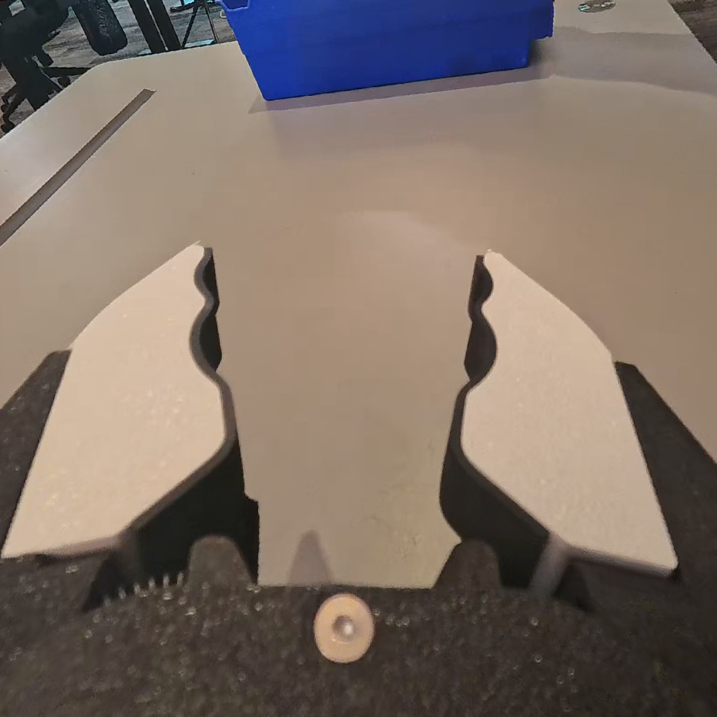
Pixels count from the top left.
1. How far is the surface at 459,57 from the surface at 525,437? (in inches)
18.0 inches
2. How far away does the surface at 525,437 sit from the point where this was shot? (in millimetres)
78 millimetres
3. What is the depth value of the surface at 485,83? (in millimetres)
423 millimetres
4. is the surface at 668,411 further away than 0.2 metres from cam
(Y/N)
N
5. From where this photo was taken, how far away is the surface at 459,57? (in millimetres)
422 millimetres
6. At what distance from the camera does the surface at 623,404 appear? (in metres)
0.083 metres
